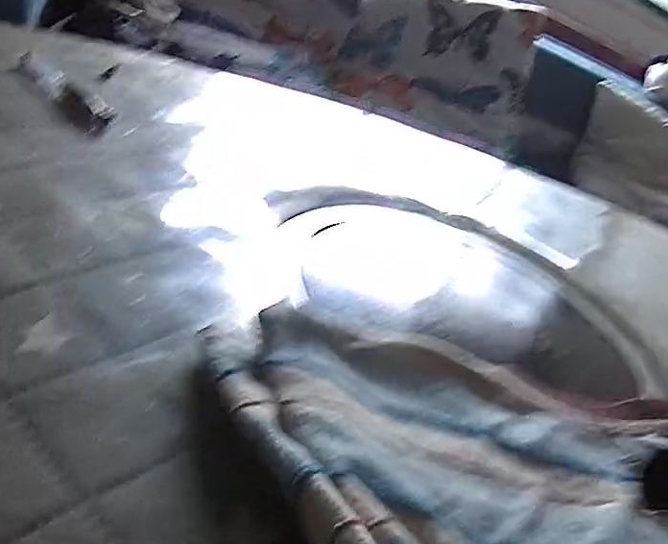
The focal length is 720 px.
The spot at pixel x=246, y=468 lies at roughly 246 millimetres from the camera.
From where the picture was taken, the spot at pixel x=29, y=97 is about 472 millimetres away.
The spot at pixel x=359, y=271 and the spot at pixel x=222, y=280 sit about 94 millimetres from each other.
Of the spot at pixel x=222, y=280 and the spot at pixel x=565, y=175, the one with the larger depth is the spot at pixel x=565, y=175.
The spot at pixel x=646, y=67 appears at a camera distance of 2489 millimetres.
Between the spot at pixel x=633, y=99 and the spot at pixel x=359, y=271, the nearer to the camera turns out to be the spot at pixel x=359, y=271.
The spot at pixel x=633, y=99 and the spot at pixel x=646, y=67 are 463 millimetres apart.
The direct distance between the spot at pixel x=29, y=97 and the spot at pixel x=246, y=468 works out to 356 millimetres.
